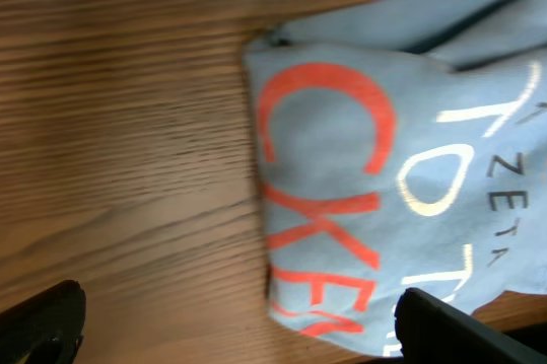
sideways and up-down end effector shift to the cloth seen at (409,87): Right 2.2 in, up 2.1 in
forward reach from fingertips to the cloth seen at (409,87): 1.5 in
